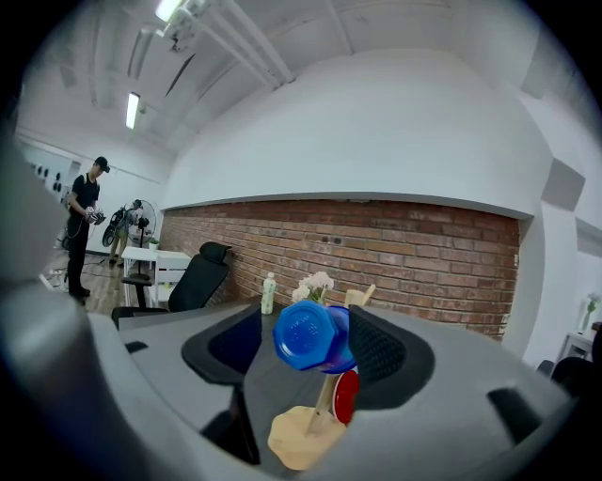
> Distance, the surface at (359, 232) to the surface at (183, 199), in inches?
95.5 in
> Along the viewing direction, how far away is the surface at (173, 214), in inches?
95.8 in
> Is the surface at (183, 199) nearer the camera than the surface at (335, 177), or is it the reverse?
the surface at (335, 177)
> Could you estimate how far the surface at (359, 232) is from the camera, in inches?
28.1 in
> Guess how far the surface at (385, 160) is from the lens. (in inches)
22.2 in
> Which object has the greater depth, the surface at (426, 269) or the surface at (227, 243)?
the surface at (227, 243)
